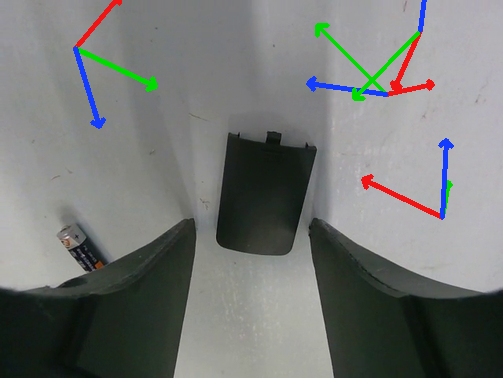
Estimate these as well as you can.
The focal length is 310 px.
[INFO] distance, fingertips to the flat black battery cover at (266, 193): 21 millimeters
